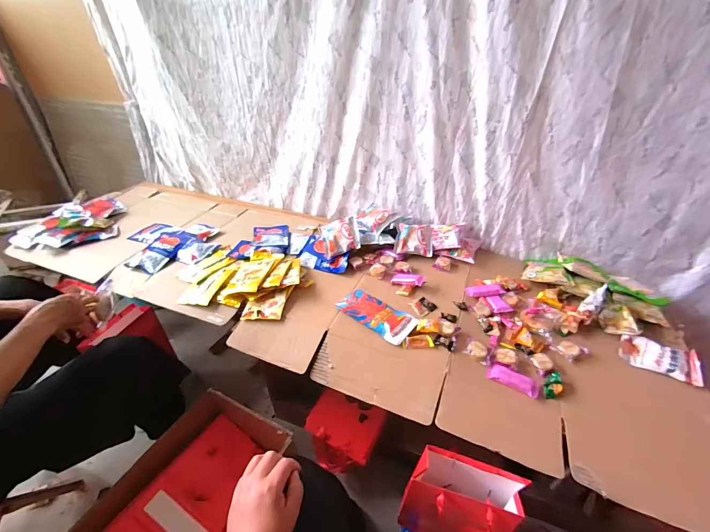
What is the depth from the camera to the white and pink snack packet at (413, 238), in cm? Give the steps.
Edge pixels: (394, 244), (431, 244)
True size across the line of sight ~ 11.7 cm
Size in pixels = 431 - 394 = 37 px
Focal length ~ 310 px
Depth = focal length * true size / size in pixels = 310 * 11.7 / 37 = 98.0 cm
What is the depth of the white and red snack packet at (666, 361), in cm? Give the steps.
Edge pixels: (619, 344), (702, 371)
True size across the line of sight ~ 18.9 cm
Size in pixels = sqrt((702 - 619)**2 + (371 - 344)**2) = 87 px
Depth = focal length * true size / size in pixels = 310 * 18.9 / 87 = 67.3 cm
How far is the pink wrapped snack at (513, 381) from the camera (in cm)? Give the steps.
Edge pixels: (488, 369), (540, 392)
True size across the line of sight ~ 11.8 cm
Size in pixels = sqrt((540 - 488)**2 + (392 - 369)**2) = 57 px
Depth = focal length * true size / size in pixels = 310 * 11.8 / 57 = 64.2 cm
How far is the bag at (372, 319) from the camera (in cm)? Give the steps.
Edge pixels: (341, 300), (410, 334)
True size across the line of sight ~ 19.0 cm
Size in pixels = sqrt((410 - 341)**2 + (334 - 300)**2) = 77 px
Depth = focal length * true size / size in pixels = 310 * 19.0 / 77 = 76.5 cm
